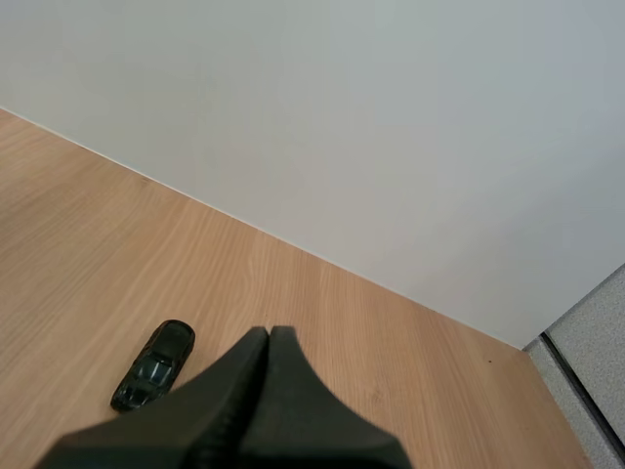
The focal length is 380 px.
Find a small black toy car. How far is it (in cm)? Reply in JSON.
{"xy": [154, 365], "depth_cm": 23.2}
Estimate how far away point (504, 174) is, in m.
0.40
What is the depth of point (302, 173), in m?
0.41
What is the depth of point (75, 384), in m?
0.22
